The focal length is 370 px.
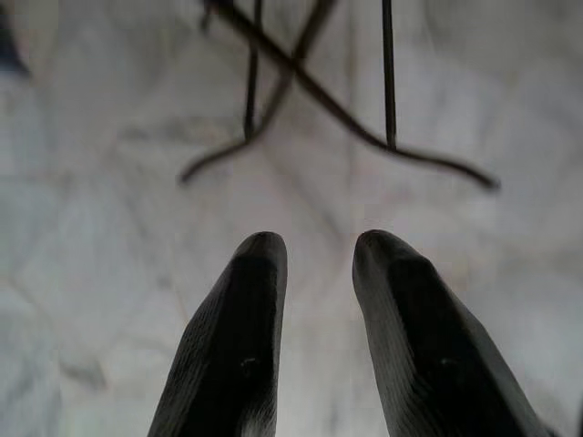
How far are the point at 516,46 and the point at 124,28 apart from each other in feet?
3.203

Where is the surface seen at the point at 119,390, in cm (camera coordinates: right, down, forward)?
(-36.2, 35.4, 75.7)

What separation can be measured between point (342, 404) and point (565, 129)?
0.722m

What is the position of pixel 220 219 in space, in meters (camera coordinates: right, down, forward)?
(-0.162, 0.002, 0.804)

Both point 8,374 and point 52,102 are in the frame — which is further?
point 52,102

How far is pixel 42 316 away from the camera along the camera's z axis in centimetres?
82.7

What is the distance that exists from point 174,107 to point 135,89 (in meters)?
0.128

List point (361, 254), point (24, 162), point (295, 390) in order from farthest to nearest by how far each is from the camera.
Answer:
point (24, 162) > point (295, 390) > point (361, 254)

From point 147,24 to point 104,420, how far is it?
950mm

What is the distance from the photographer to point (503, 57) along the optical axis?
824mm

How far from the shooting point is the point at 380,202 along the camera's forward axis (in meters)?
0.735

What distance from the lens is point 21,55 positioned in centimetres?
102.3

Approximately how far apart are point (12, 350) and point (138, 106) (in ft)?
2.064

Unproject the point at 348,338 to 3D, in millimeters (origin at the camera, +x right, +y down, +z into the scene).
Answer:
(97, 218, 672)

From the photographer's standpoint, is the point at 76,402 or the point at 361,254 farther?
the point at 76,402

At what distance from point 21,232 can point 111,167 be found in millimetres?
269

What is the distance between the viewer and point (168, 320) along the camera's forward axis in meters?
0.768

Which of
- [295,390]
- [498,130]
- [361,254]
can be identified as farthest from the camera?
[498,130]

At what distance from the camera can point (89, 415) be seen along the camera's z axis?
0.756 m

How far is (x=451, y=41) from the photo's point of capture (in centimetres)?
84.2

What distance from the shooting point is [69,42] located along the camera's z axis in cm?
100.2

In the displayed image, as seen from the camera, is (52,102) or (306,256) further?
(52,102)

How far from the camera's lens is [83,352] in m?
0.791
